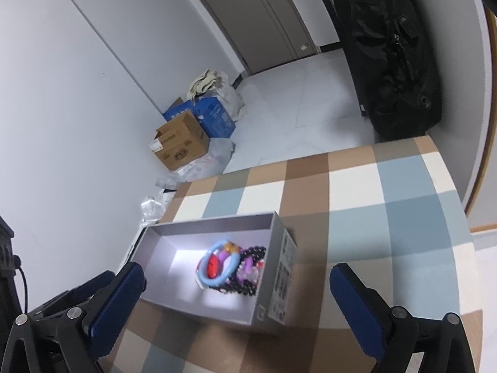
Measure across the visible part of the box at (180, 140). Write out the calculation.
True size ≈ 29.0 cm
Edge pixels: (156, 156), (201, 128)
Apparent size = sqrt((201 - 156)^2 + (156 - 128)^2) = 53 px
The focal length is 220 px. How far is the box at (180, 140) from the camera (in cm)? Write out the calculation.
Depth = focal length * true size / apparent size = 220 * 29.0 / 53 = 120.4 cm
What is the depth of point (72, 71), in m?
0.764
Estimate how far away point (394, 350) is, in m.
0.044
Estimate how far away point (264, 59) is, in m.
2.102
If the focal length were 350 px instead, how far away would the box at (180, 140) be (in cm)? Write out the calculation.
Depth = focal length * true size / apparent size = 350 * 29.0 / 53 = 191.5 cm
